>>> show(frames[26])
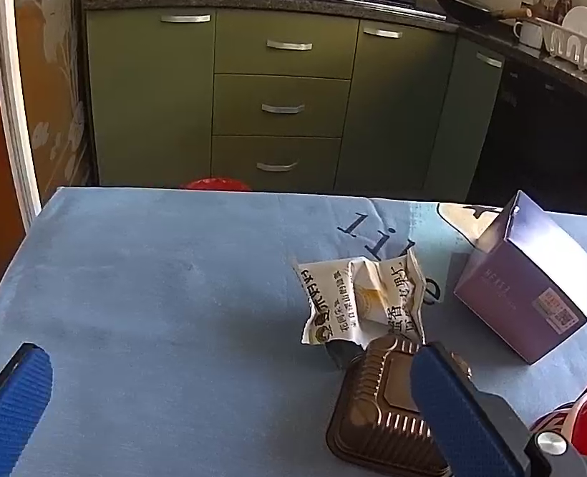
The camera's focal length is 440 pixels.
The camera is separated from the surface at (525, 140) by 117.8 centimetres.
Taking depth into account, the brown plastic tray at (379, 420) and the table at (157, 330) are 12.9 centimetres apart.
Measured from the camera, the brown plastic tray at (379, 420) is 18.1 centimetres away.
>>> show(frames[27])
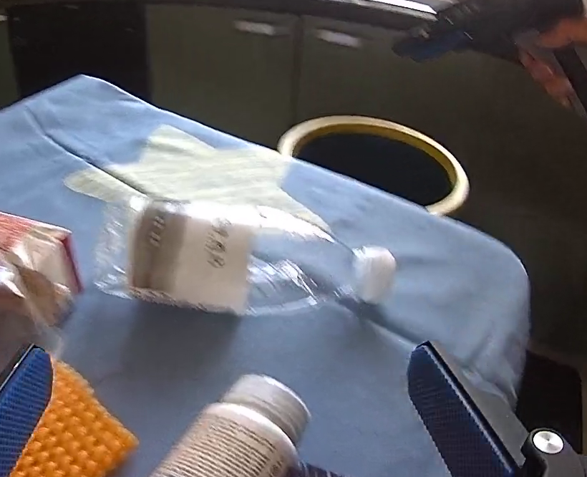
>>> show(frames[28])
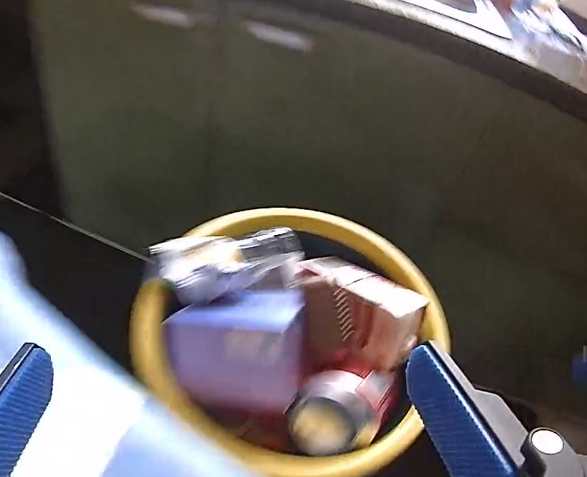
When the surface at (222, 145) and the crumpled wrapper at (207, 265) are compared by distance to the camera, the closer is the crumpled wrapper at (207, 265).
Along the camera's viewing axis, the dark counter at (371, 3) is 51.2 centimetres out.
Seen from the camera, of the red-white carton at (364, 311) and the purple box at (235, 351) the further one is the red-white carton.
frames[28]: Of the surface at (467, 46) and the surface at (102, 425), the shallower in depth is the surface at (102, 425).
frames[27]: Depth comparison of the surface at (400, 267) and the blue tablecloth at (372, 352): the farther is the surface at (400, 267).
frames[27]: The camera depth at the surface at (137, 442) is 19.1 centimetres.
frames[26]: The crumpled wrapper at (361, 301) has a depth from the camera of 24.1 centimetres.
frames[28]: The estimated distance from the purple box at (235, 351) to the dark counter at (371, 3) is 46.8 centimetres.
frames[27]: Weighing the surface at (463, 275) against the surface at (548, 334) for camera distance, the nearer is the surface at (463, 275).
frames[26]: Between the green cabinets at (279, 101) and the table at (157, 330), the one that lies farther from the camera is the green cabinets.
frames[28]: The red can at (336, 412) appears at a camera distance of 27.8 centimetres.
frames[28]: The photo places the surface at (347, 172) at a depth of 70.7 centimetres.
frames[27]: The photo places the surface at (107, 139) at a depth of 42.2 centimetres.
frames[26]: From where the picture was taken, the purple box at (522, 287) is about 23.9 centimetres away.
